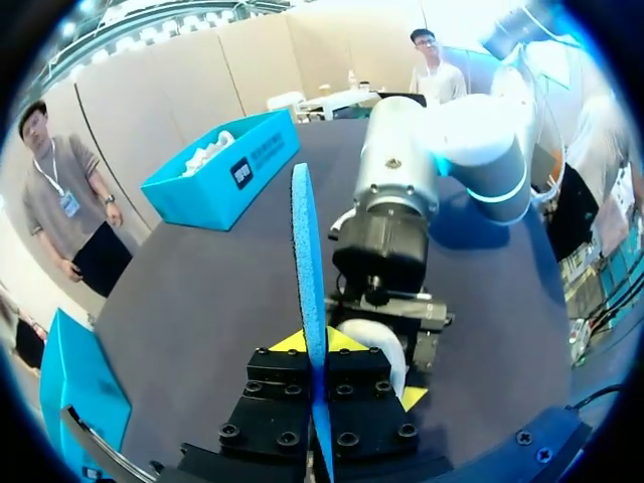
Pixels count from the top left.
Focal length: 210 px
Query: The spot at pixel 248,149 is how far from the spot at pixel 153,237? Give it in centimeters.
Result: Straight line: 37.1 centimeters.
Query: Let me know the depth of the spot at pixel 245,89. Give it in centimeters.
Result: Roughly 170.7 centimeters.
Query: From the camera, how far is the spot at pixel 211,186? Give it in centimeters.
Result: 34.3 centimeters or so.
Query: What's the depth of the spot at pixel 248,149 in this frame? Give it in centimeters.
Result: 40.9 centimeters or so.
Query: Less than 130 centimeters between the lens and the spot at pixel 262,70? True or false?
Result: false
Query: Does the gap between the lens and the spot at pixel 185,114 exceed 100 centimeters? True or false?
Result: true
